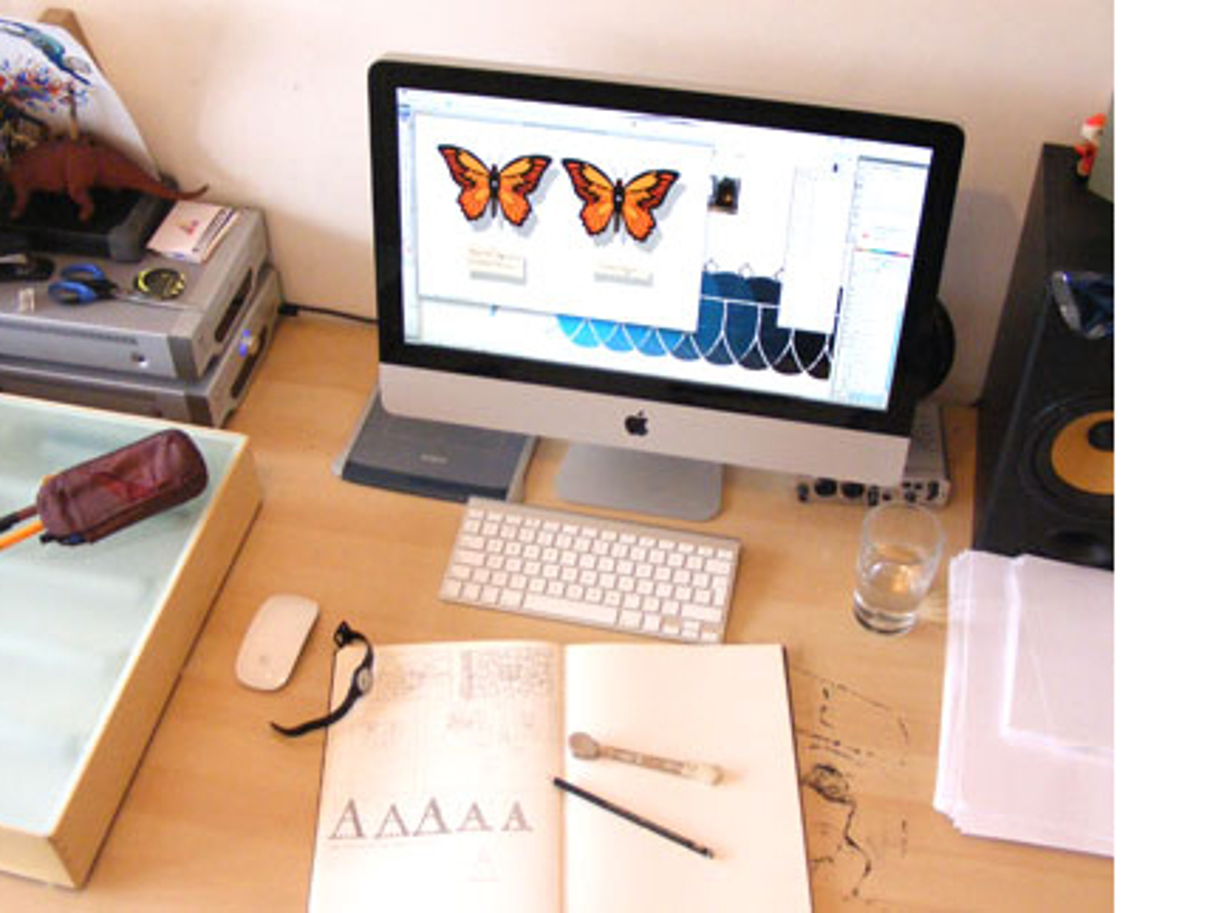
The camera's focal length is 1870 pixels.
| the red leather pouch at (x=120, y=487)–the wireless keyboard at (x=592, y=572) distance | 46 centimetres |
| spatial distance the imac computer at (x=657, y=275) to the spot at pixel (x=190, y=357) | 51 centimetres |
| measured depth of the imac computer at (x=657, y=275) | 173 centimetres |
